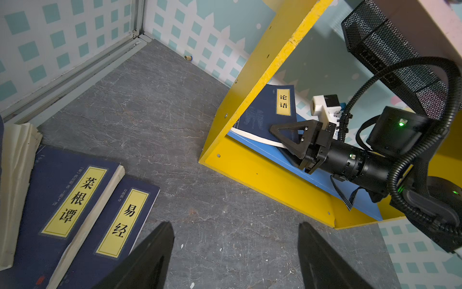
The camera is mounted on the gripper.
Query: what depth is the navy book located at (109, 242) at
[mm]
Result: 242 mm.
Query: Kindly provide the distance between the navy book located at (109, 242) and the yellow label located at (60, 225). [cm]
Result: 6.5 cm.
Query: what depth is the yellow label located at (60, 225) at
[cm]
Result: 21.5 cm.
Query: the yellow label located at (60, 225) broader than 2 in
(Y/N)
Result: N.
